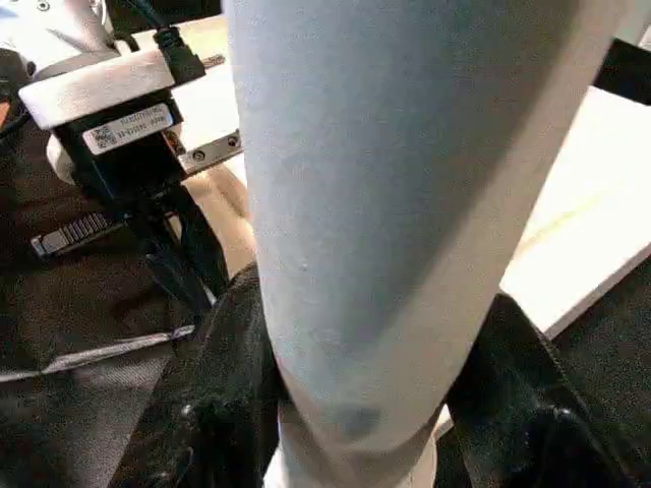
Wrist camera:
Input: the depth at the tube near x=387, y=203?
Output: 4.6 cm.
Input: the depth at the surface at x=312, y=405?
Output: 7.5 cm.
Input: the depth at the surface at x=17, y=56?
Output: 18.2 cm.
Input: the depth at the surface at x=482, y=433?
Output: 7.6 cm.
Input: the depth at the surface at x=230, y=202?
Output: 28.8 cm.
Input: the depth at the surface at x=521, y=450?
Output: 6.5 cm.
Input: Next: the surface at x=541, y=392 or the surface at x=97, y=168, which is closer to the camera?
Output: The surface at x=541, y=392.
